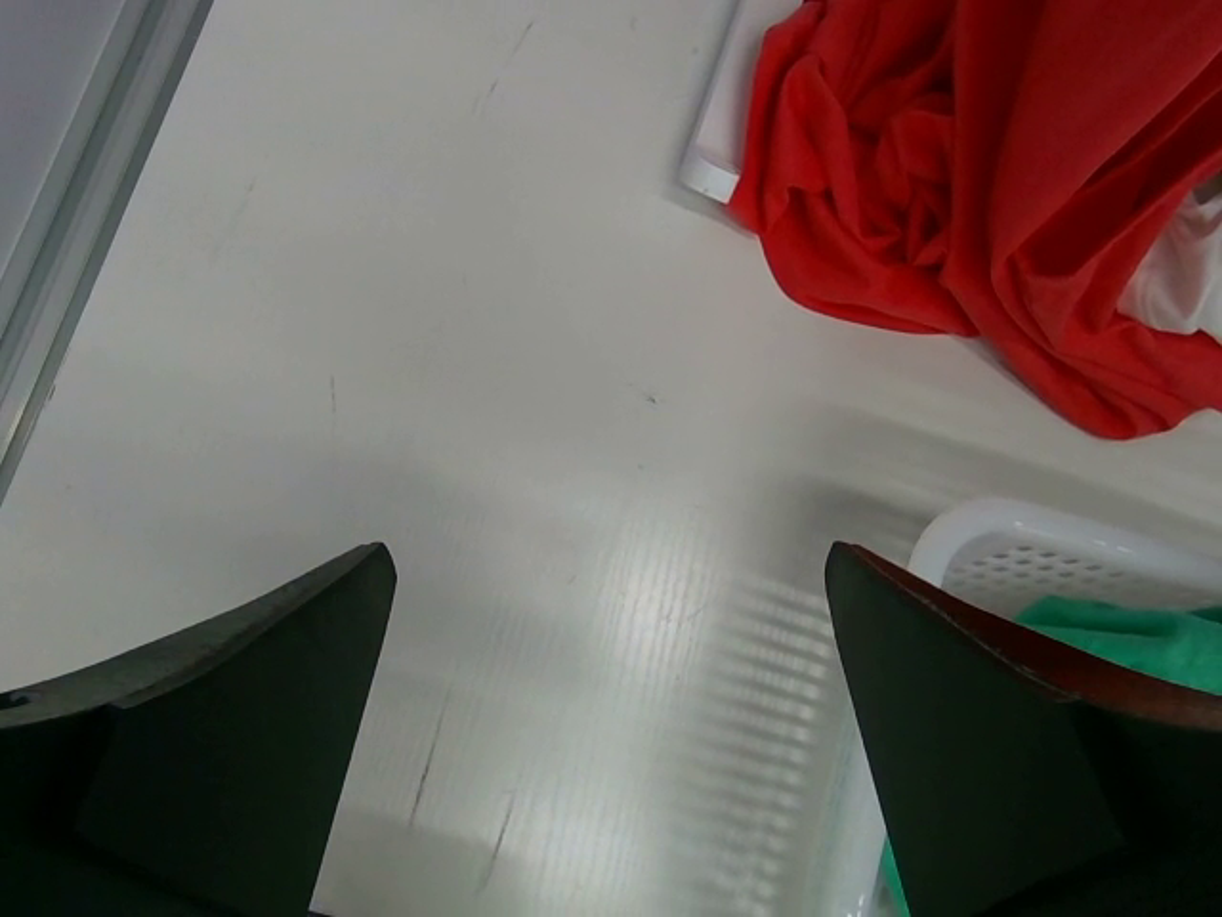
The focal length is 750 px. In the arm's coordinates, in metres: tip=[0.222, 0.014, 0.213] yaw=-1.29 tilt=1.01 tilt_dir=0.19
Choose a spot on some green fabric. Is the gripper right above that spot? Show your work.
Green fabric: at (1165, 644)
Spot straight below the gripper: (552, 557)
Gap right in the image ≈ 0.272 m
Gap up in the image ≈ -0.040 m
Image right, in the arm's axes = (cos(yaw), sin(yaw)) = (cos(-1.29), sin(-1.29)) = (0.277, -0.961)
Image up, in the arm's axes = (-sin(yaw), cos(yaw)) = (0.961, 0.277)
Move = gap right * image right + gap up * image up = 0.272 * (0.277, -0.961) + (-0.040) * (0.961, 0.277) = (0.037, -0.272) m
Target = tip + move = (0.222, 0.014) + (0.037, -0.272) = (0.259, -0.258) m
Distance to move = sqrt(0.037^2 + (-0.272)^2) = 0.275 m
Lined up (within 0.02 m)? 0.275 >= 0.02, so no
